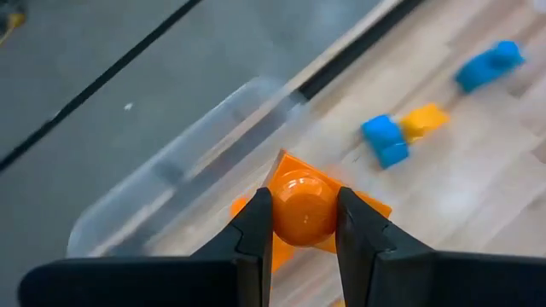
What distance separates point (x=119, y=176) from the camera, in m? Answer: 1.51
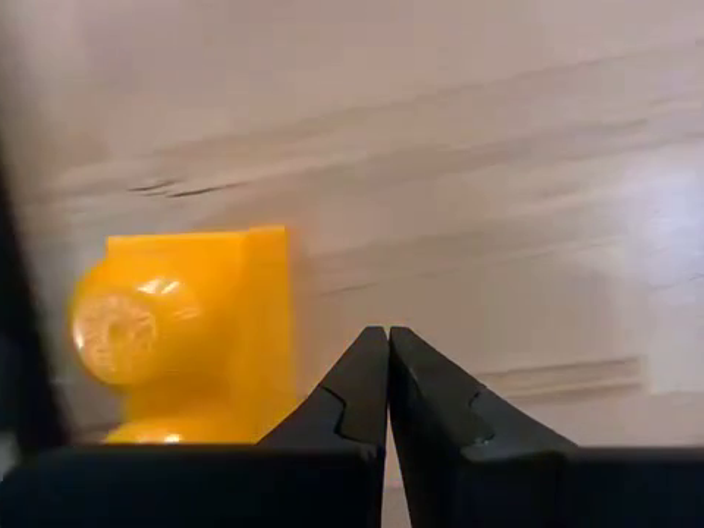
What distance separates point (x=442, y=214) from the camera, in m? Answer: 0.13
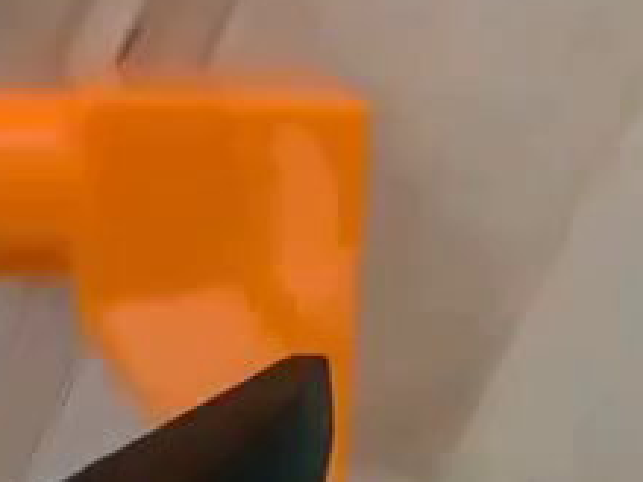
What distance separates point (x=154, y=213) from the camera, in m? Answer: 0.13
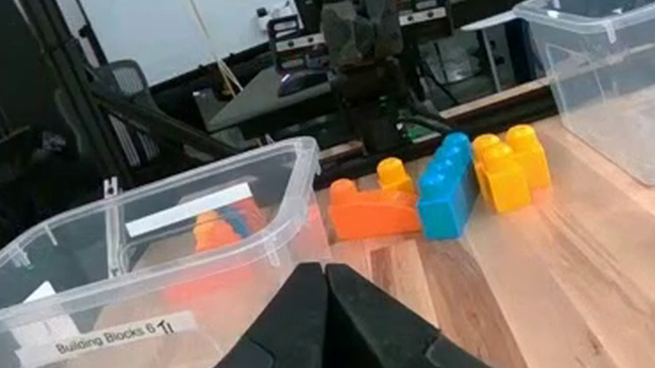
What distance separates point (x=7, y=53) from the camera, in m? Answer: 2.63
